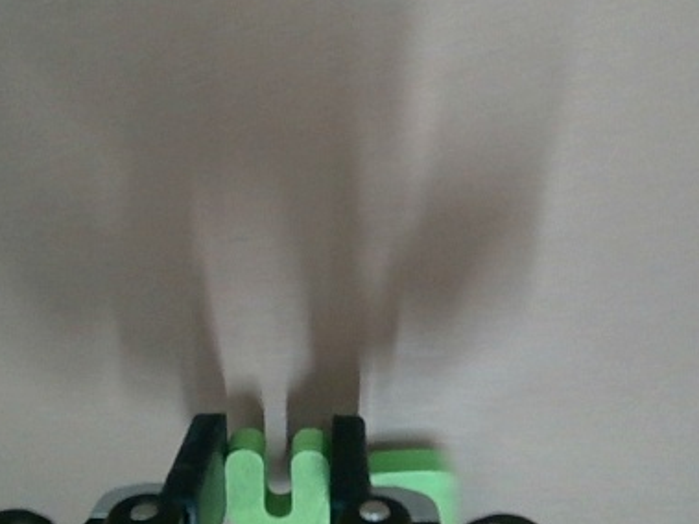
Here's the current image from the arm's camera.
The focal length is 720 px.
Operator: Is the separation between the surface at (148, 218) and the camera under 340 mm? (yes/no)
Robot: Yes.
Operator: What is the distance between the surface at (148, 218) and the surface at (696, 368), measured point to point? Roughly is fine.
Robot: Approx. 121 mm.
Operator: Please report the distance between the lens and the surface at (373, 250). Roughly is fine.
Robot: Approx. 148 mm.
